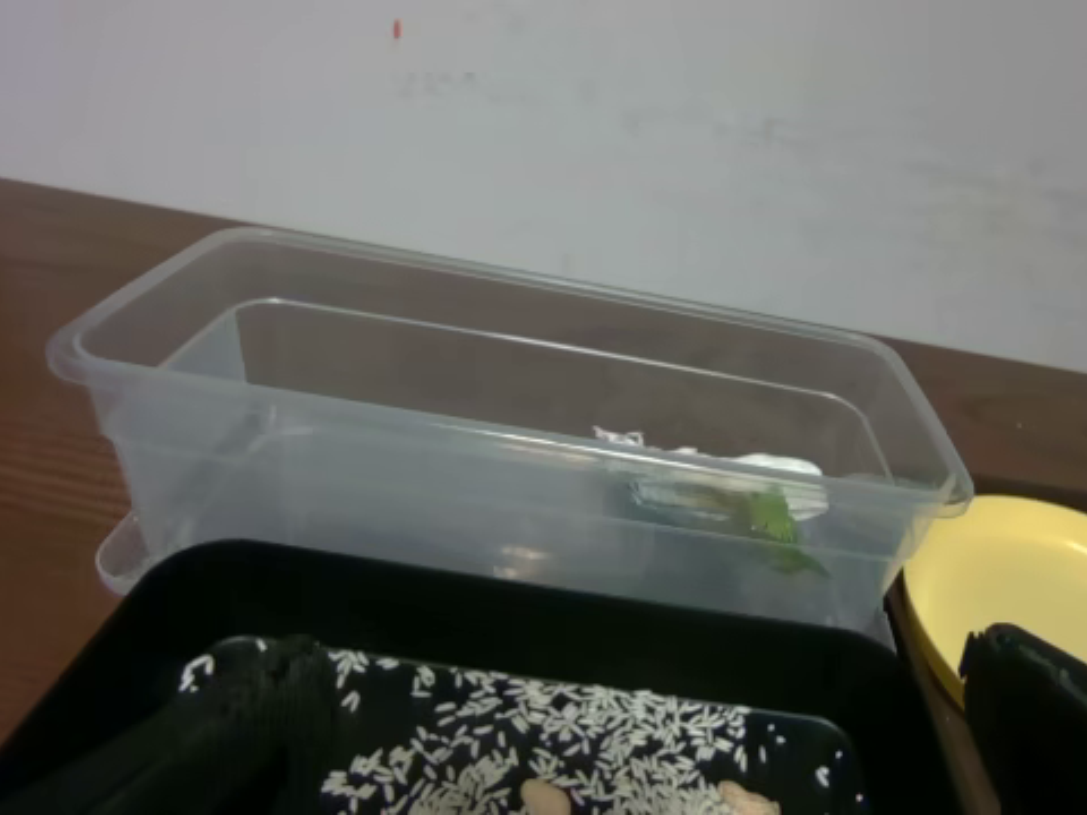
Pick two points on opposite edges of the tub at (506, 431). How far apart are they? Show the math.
Actual size ≈ 29.7 cm
Opposite edges: (92, 403), (956, 455)
Size in the image = sqrt((956 - 92)^2 + (455 - 403)^2) = 866 px
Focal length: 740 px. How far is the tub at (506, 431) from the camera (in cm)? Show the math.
Depth = focal length * actual size / size in the image = 740 * 29.7 / 866 = 25.4 cm
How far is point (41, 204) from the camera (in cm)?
54.6
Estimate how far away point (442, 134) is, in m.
0.546
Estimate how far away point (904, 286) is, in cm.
59.6
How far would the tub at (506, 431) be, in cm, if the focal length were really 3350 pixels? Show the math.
Depth = focal length * actual size / size in the image = 3350 * 29.7 / 866 = 114.9 cm
